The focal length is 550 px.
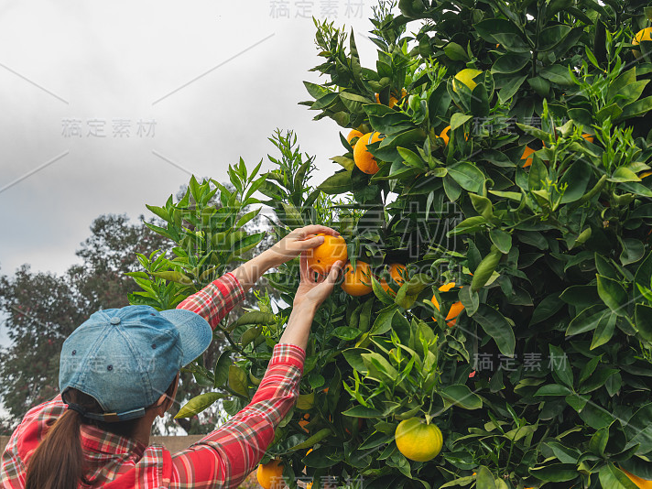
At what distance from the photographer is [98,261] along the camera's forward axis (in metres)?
5.64

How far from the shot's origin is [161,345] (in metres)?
0.85

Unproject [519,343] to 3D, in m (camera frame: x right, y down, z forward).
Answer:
(0.34, 0.17, 0.97)

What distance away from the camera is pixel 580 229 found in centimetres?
79

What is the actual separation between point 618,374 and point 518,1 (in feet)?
2.08

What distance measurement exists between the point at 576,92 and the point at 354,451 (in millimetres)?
723

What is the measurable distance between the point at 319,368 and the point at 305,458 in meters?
0.18

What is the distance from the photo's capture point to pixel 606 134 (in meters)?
0.77

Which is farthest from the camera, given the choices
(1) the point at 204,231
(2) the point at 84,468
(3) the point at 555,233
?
(1) the point at 204,231

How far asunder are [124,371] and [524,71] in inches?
32.7

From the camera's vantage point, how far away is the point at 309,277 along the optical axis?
44.7 inches

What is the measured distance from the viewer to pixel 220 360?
1092 millimetres

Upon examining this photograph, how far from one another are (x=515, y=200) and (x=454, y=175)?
99 millimetres

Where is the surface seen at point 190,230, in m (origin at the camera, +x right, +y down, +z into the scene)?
(-0.28, -0.03, 1.14)

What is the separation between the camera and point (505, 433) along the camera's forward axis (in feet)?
2.83

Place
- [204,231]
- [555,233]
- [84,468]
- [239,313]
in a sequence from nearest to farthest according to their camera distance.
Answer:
[84,468]
[555,233]
[204,231]
[239,313]

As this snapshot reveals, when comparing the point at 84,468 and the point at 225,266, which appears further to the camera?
the point at 225,266

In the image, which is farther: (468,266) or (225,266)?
(225,266)

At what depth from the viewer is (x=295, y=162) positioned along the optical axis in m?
1.19

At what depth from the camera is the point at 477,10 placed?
3.48 feet

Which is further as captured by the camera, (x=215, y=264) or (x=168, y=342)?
(x=215, y=264)

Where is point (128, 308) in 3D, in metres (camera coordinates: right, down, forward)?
(-0.31, 0.10, 0.88)

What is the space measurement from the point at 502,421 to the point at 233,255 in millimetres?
585
